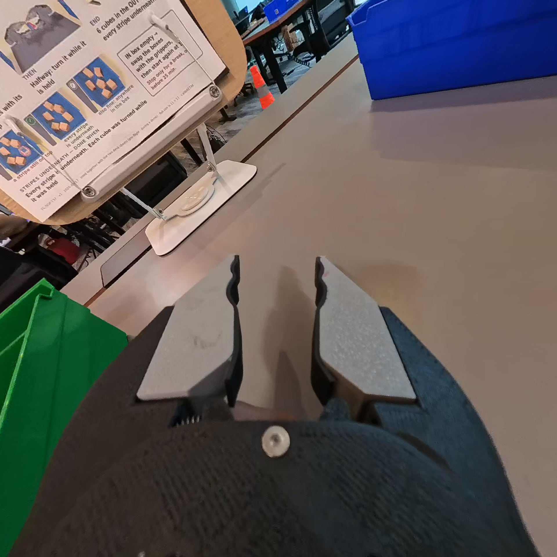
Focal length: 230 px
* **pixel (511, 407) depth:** 11.3cm
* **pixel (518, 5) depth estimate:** 20.1cm
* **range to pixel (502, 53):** 23.1cm
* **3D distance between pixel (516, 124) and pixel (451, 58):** 12.0cm
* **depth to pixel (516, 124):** 20.8cm
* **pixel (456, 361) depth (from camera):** 13.3cm
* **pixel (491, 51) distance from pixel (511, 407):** 33.1cm
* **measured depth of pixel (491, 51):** 23.5cm
